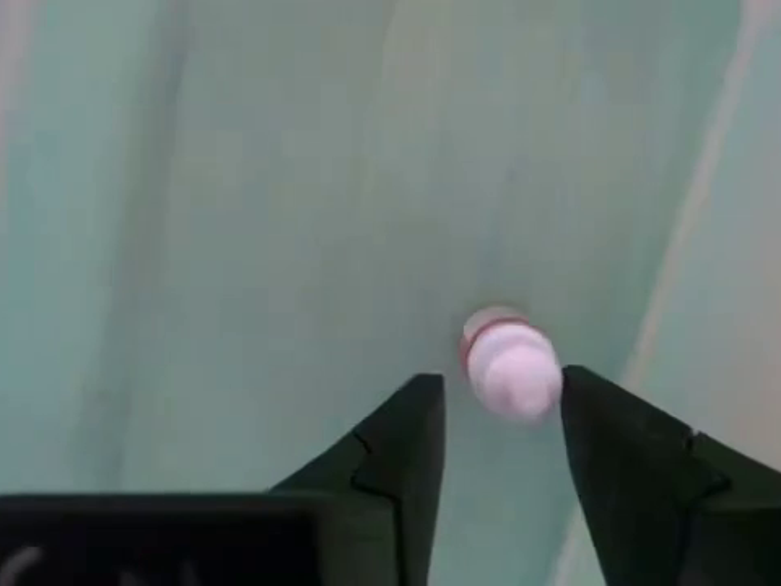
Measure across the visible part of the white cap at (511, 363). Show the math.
Real size ~ 1.7 cm
Edge pixels: (471, 380), (551, 348)
Size in pixels = sqrt((551 - 471)**2 + (380 - 348)**2) = 86 px
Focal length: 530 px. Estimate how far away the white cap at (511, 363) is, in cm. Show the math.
Depth = focal length * real size / size in pixels = 530 * 1.7 / 86 = 10.5 cm
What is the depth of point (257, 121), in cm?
12.8
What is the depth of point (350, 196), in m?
0.130
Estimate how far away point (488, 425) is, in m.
0.136
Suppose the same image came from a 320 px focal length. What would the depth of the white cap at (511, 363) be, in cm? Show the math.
Depth = focal length * real size / size in pixels = 320 * 1.7 / 86 = 6.3 cm
